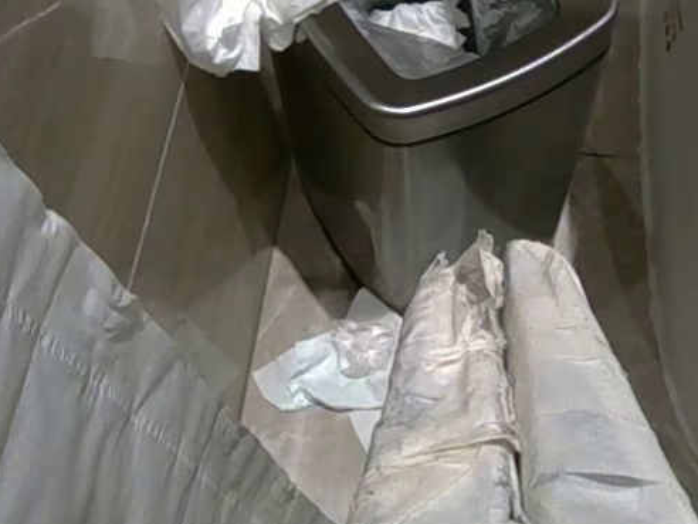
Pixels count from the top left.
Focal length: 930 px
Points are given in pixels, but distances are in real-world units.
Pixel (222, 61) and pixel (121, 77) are nine centimetres apart.
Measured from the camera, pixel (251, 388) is eighty-one centimetres away.
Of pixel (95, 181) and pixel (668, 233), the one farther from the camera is pixel (668, 233).
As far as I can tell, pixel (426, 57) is sixty centimetres from the camera.
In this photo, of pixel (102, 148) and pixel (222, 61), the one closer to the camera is pixel (102, 148).
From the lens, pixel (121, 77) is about forty-nine centimetres away.
